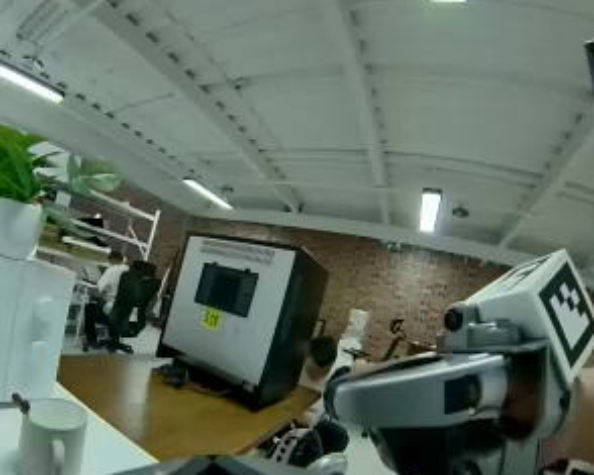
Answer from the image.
Please verify whether the lens is less than 80 centimeters from the surface at <17, 182>. Format: JSON Answer: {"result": true}
Is the surface at <415, 186> farther from the camera than the surface at <91, 225>? Format: JSON Answer: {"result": true}
Checking: how far is the surface at <302, 168> from my camera right now in centimetres? Format: JSON Answer: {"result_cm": 444}
Find the depth of the surface at <31, 118>. Report lengths in centimetres. Format: JSON Answer: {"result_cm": 290}
Given the surface at <174, 211> and the surface at <213, 59>, return the one closer to the camera. Format: JSON Answer: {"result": "surface at <213, 59>"}
how far away is the surface at <302, 168> from the surface at <213, 59>
Report lengths in centimetres. Format: JSON Answer: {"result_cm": 211}
